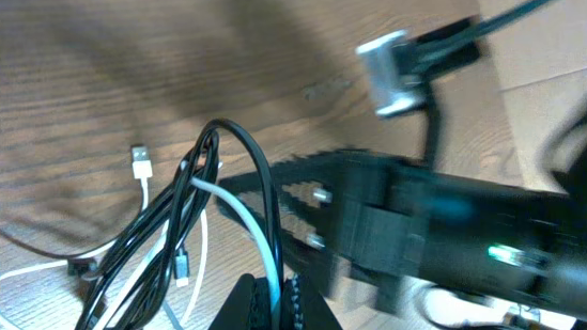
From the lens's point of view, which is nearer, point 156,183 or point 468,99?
point 156,183

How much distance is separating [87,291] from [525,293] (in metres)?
0.278

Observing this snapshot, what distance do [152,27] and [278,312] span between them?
303mm

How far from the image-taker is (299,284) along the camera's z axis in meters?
0.085

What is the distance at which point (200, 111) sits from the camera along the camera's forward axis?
328 mm

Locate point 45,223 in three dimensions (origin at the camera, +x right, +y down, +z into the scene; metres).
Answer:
(-0.181, 0.043, 0.243)

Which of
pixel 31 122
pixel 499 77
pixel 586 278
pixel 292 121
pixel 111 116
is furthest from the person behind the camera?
pixel 499 77

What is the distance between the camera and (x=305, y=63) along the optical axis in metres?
0.419

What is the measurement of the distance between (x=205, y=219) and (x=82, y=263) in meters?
0.105

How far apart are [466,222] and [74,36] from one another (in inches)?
11.93

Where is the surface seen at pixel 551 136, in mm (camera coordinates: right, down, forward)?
(521, -58, 723)

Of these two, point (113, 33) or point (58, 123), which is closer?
point (58, 123)

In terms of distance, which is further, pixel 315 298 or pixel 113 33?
pixel 113 33

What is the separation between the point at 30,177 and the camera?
0.787 ft

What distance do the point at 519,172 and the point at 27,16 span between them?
2.872 ft

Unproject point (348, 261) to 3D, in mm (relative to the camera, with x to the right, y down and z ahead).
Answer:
(23, 41, 149)

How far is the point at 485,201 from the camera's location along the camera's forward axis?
0.514 feet

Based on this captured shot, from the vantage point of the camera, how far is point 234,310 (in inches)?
2.81

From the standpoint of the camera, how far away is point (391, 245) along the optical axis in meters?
0.141

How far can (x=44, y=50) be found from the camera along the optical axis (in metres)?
0.254

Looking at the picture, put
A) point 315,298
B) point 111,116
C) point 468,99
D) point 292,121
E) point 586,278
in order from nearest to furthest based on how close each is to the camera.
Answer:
point 315,298, point 586,278, point 111,116, point 292,121, point 468,99

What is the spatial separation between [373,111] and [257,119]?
19.4 centimetres

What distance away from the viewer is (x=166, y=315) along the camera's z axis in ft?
0.942
